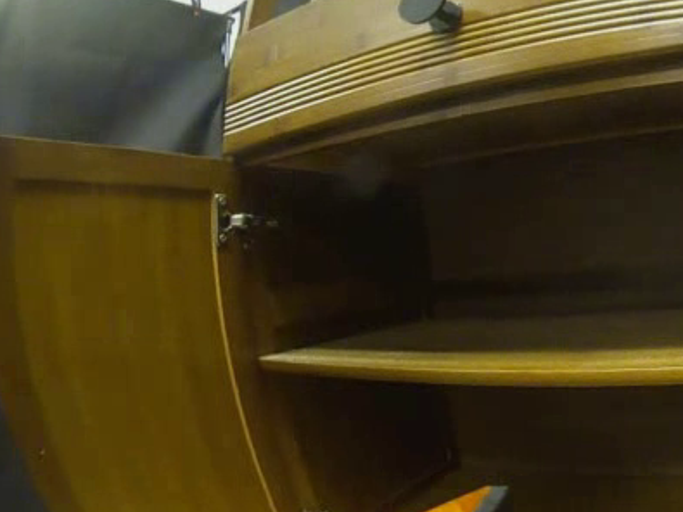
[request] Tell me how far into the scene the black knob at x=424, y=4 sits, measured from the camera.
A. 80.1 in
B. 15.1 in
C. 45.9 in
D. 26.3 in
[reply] B
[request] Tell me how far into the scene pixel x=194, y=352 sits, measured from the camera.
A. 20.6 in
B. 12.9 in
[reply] A
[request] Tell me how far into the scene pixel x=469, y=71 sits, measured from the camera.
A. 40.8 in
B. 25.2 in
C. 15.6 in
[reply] C
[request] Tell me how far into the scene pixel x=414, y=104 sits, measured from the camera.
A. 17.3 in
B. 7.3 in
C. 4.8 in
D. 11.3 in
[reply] A
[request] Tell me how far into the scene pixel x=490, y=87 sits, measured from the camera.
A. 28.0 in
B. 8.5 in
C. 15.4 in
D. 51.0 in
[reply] C
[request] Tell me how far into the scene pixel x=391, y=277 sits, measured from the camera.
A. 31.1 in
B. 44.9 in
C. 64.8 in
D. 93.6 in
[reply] A
